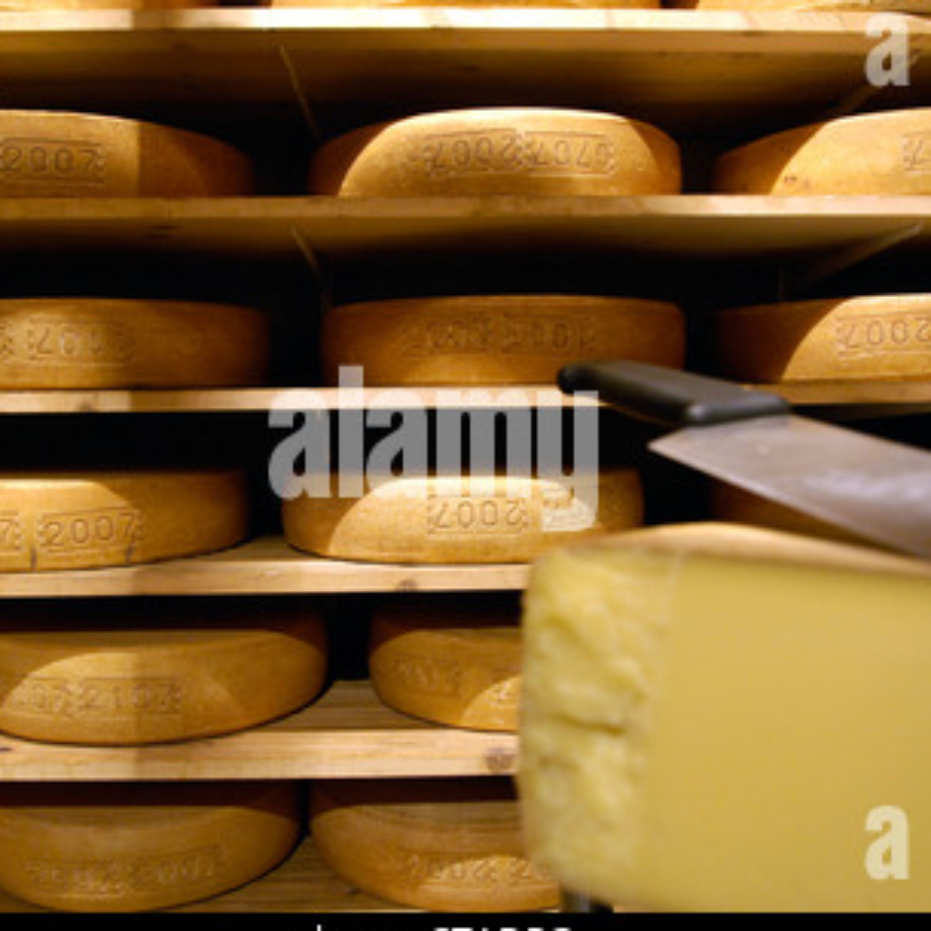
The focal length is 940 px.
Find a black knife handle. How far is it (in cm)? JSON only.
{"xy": [666, 392], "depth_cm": 44.5}
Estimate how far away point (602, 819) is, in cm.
39.0
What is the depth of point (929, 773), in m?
0.394
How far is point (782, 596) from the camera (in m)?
0.388
